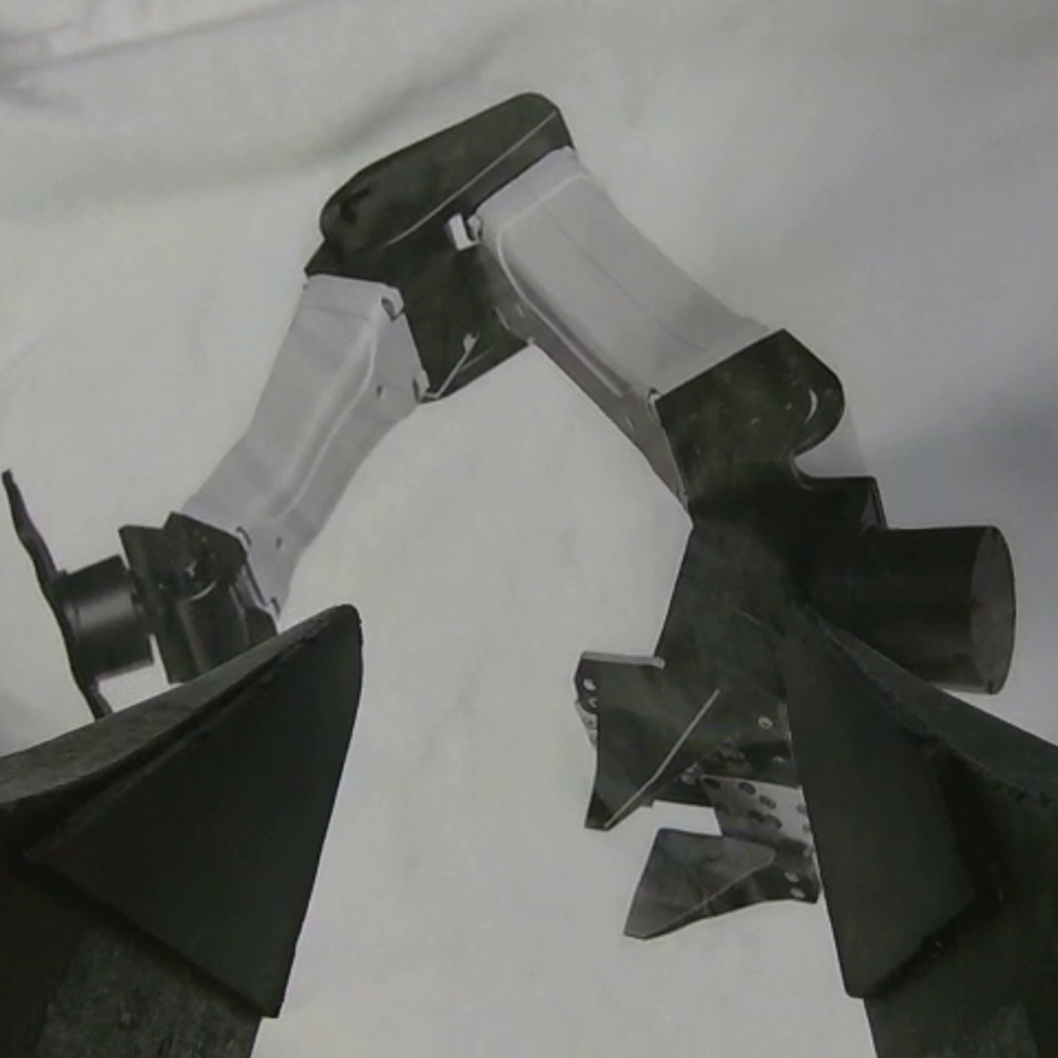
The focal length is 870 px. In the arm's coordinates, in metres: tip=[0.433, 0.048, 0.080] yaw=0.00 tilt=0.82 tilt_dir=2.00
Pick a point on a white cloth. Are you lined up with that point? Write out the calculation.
White cloth: at (1010, 208)
Spot straight below the gripper: (689, 566)
Gap right in the image ≈ 0.065 m
Gap up in the image ≈ 0.077 m
Image right, in the arm's axes = (cos(yaw), sin(yaw)) = (cos(0.00), sin(0.00)) = (1.000, 0.000)
Image up, in the arm's axes = (-sin(yaw), cos(yaw)) = (0.000, 1.000)
Move = gap right * image right + gap up * image up = 0.065 * (1.000, 0.000) + 0.077 * (0.000, 1.000) = (0.065, 0.077) m
Goal = tip + move = (0.433, 0.048) + (0.065, 0.077) = (0.498, 0.125) m
Distance to move = sqrt(0.065^2 + 0.077^2) = 0.101 m
Lined up (within 0.02 m)? 0.101 >= 0.02, so no
